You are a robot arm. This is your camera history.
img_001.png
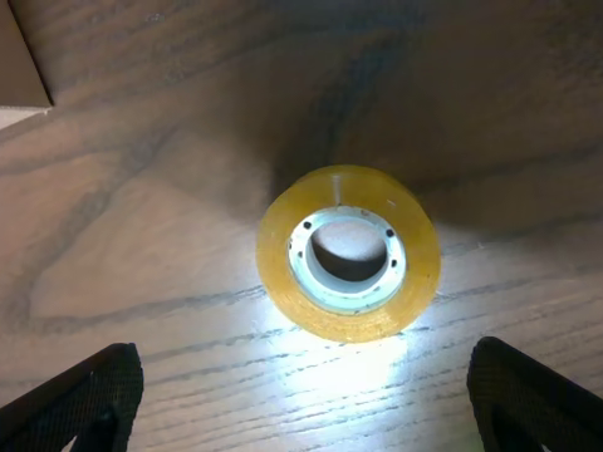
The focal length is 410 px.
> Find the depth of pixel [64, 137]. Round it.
Around 6 inches
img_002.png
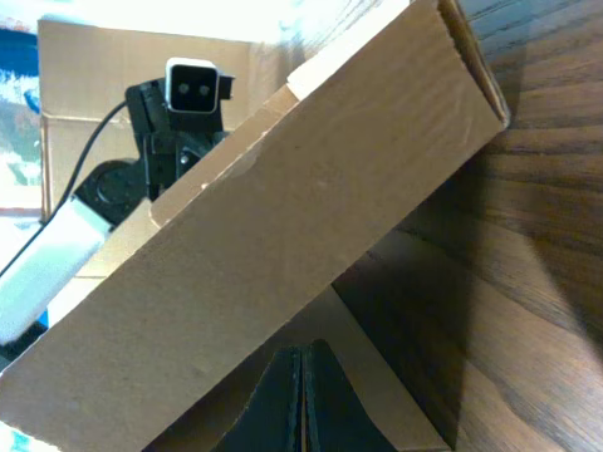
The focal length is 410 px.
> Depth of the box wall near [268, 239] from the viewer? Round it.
Around 4 inches
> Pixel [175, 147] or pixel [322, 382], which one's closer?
Pixel [322, 382]
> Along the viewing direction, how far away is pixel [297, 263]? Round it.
Around 4 inches
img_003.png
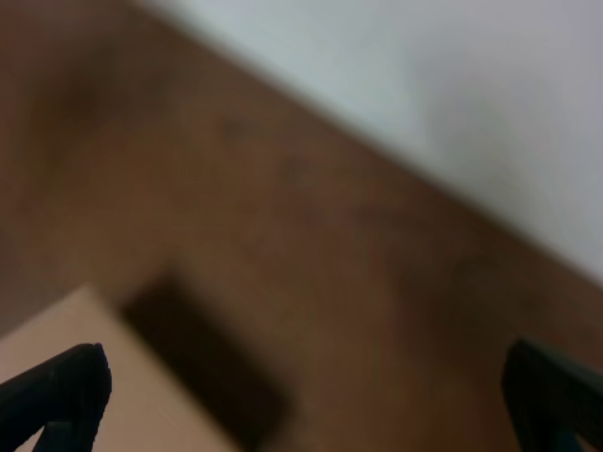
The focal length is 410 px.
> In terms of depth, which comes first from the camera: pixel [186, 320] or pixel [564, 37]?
Pixel [564, 37]
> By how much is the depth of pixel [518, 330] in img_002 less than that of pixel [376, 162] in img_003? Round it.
16 inches
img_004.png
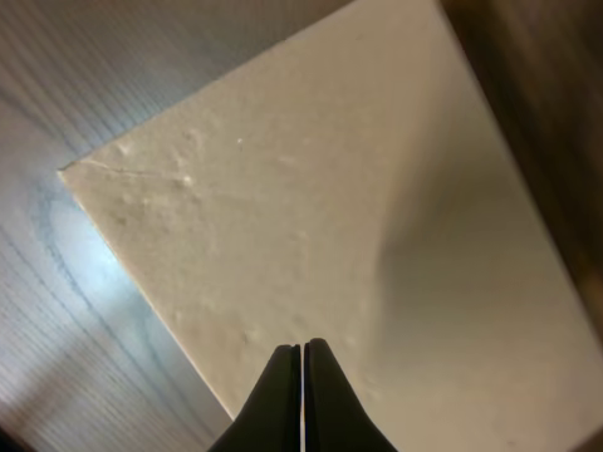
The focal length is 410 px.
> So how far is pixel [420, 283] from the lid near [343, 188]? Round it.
Around 2 inches
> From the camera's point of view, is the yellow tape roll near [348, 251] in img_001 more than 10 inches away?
No
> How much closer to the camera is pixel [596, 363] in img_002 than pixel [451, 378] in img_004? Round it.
3 inches
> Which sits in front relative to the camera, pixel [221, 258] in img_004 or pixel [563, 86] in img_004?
Pixel [221, 258] in img_004
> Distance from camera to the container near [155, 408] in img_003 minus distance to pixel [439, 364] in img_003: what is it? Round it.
Around -6 inches
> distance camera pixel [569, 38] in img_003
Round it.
Around 12 inches
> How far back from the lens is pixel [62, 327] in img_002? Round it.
Around 3 inches
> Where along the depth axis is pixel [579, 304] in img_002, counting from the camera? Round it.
Around 3 inches
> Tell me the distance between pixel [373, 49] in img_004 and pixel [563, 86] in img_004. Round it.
Around 7 inches
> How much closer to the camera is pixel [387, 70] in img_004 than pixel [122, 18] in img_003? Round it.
15 inches
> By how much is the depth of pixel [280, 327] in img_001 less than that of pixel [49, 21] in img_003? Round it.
14 inches
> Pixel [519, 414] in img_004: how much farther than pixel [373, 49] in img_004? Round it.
Around 1 inch
